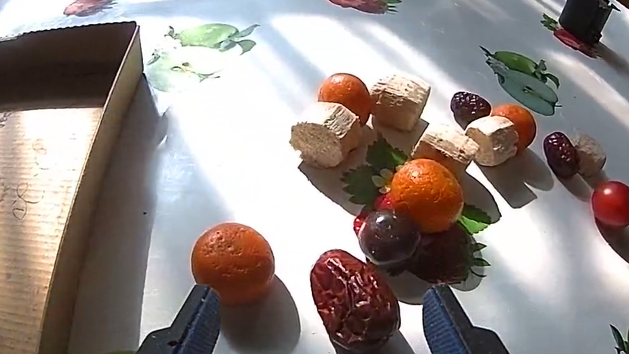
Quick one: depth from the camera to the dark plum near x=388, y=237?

The camera is separated from the dark plum near x=388, y=237 by 6.6 inches.

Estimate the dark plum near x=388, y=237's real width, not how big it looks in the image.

Edge to edge, the dark plum near x=388, y=237 spans 1.0 inches.

